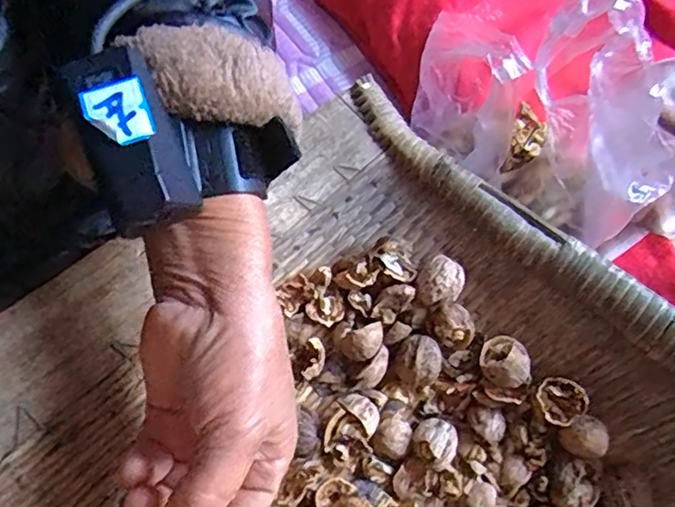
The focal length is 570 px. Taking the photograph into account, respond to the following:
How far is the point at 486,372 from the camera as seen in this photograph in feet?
1.22

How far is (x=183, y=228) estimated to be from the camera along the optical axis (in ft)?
0.85

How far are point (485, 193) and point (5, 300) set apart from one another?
287 mm

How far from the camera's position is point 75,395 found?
294mm

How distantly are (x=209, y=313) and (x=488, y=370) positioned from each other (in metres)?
0.20

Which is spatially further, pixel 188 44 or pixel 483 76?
pixel 483 76

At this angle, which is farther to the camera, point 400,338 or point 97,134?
point 400,338

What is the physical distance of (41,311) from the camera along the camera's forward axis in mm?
303

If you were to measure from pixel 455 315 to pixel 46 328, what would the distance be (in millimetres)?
235

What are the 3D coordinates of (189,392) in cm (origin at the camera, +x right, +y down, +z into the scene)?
(-6.1, 5.7, 24.0)

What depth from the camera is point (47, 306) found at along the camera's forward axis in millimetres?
305

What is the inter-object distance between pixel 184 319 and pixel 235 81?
106 mm

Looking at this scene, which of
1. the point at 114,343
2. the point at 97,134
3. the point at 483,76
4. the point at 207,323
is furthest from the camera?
the point at 483,76

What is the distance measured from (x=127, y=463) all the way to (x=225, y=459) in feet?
0.16

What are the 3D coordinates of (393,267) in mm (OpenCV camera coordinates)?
(37, 9, 372)

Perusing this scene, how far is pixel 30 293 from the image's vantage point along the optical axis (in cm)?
30.6

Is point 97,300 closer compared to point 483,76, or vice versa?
point 97,300

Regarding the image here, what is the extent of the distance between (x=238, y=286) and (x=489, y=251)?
0.20 meters

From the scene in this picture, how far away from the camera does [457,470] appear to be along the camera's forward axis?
1.231 feet

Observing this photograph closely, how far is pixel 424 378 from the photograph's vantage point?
0.36 meters

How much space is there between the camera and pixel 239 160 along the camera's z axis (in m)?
0.27

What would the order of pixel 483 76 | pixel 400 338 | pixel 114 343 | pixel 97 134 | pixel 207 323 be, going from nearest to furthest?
1. pixel 97 134
2. pixel 207 323
3. pixel 114 343
4. pixel 400 338
5. pixel 483 76

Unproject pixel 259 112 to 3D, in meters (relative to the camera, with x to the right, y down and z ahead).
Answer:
(-0.035, -0.064, 0.262)
